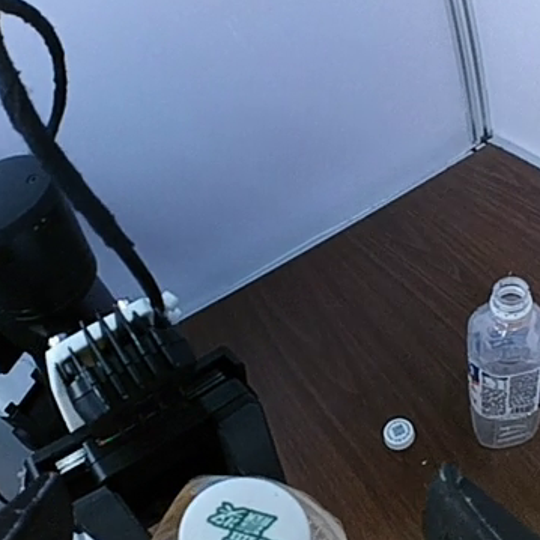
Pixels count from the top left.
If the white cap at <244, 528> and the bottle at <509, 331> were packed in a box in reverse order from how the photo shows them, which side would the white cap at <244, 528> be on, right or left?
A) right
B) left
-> A) right
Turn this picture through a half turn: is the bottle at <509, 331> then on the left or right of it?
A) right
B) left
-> B) left
